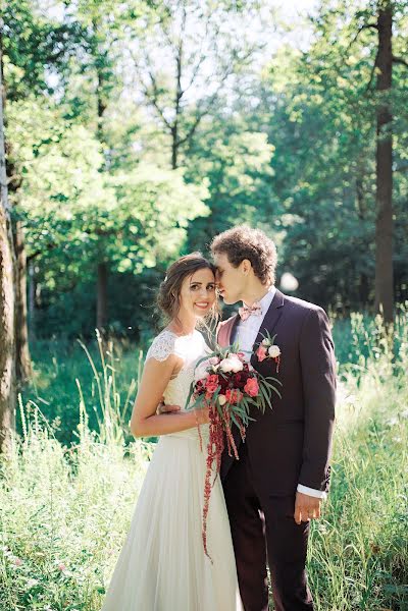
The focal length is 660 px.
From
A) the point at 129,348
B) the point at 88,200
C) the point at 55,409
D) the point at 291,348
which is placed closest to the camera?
the point at 291,348

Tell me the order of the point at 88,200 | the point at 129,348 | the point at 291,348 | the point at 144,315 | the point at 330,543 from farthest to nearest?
the point at 144,315
the point at 129,348
the point at 88,200
the point at 330,543
the point at 291,348

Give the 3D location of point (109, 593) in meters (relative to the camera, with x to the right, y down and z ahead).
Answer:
(-0.49, 1.49, 3.44)

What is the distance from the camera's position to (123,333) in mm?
16750

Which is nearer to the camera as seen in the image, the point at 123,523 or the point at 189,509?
the point at 189,509

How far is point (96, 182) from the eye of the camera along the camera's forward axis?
10.1 meters

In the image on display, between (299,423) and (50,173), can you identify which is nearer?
(299,423)

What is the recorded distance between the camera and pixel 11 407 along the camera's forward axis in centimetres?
526

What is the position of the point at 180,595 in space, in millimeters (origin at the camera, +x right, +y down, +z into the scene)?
(-119, 1441, 3293)

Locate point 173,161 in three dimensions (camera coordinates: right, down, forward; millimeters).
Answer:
(-715, -3432, 15766)

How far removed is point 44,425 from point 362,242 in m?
14.8

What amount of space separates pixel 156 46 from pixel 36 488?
41.3 ft

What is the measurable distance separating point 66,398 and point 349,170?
960 cm

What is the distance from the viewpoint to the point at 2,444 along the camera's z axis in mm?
5102

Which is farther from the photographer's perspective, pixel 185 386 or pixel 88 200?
pixel 88 200

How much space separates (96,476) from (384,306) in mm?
8195

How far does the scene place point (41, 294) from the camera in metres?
22.4

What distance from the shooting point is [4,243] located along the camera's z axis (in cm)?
503

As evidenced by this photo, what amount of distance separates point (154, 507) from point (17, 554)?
3.94ft

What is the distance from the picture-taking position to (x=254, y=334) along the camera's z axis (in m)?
3.47

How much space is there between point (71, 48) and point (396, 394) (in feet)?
22.7

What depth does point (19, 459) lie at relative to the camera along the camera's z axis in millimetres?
5289

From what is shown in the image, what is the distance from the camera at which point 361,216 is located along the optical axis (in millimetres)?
19469
